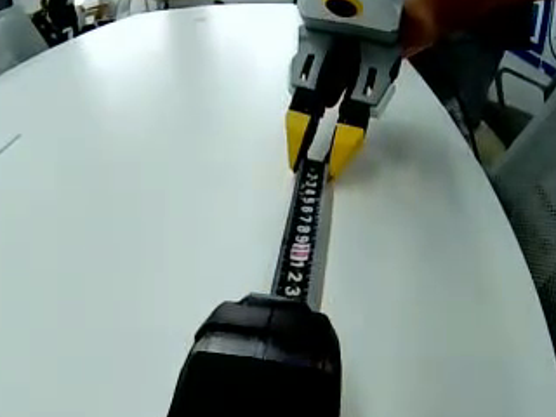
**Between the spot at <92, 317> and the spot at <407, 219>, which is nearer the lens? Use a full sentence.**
When the spot at <407, 219> and the spot at <92, 317> are compared by distance to the camera, the closer is the spot at <92, 317>.

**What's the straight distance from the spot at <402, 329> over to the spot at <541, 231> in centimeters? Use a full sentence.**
A straight line from the spot at <402, 329> to the spot at <541, 231> would be 17.7cm long.

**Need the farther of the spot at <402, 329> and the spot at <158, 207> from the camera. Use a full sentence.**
Depth comparison of the spot at <402, 329> and the spot at <158, 207>: the farther is the spot at <158, 207>.

